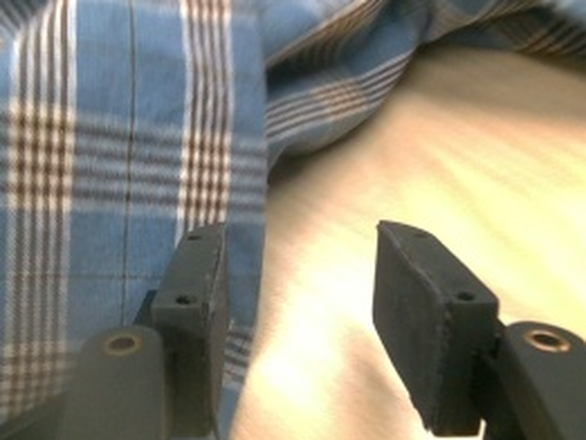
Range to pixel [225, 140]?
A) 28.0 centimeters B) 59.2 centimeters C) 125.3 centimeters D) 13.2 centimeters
D) 13.2 centimeters
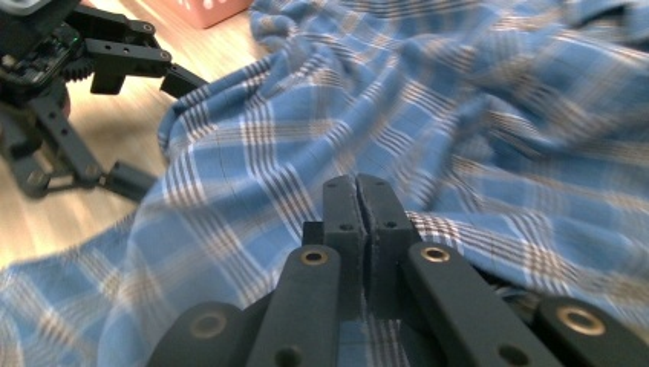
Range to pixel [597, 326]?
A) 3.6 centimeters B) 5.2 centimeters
B) 5.2 centimeters
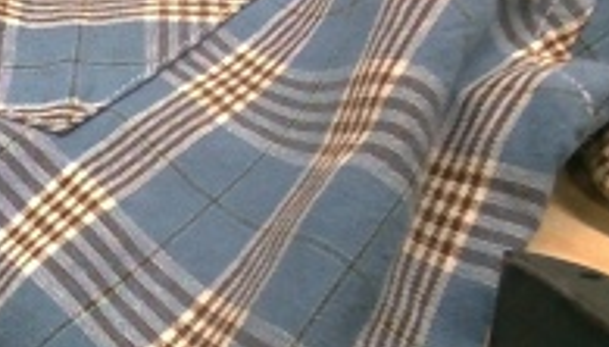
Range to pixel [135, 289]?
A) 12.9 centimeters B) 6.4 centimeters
A) 12.9 centimeters
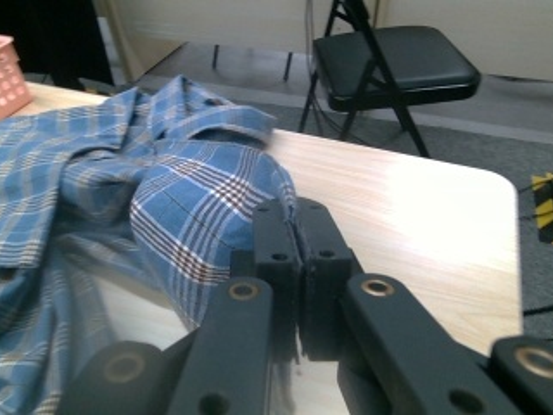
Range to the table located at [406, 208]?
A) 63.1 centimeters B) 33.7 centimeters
B) 33.7 centimeters
